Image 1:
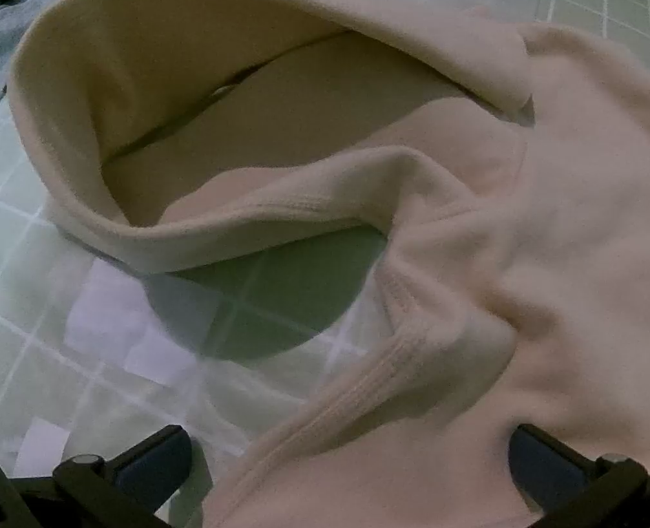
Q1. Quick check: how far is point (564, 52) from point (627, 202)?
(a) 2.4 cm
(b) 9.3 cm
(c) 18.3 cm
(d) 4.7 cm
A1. b

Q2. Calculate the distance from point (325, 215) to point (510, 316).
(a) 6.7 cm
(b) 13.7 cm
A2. a

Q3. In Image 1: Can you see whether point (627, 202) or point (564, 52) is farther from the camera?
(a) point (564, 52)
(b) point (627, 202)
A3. a

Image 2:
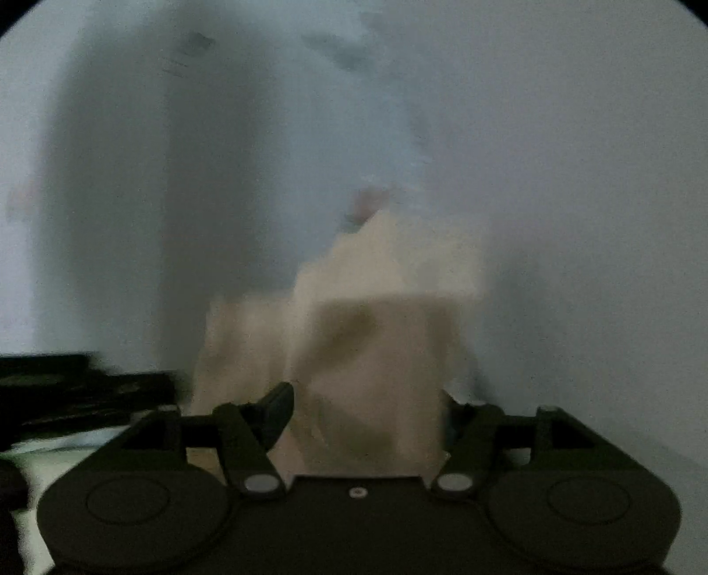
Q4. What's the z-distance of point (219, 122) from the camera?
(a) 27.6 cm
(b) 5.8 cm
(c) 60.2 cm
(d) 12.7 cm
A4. a

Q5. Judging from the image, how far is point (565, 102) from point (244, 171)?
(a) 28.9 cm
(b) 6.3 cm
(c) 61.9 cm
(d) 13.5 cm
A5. a

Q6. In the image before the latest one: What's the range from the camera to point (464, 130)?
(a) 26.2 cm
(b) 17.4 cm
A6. b

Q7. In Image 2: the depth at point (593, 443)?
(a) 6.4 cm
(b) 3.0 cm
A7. a

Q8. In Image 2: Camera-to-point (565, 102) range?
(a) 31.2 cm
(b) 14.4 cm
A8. b

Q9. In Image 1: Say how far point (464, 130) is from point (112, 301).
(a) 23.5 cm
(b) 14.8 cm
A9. b

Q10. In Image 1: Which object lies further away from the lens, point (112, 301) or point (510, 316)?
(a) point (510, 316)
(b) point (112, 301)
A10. b

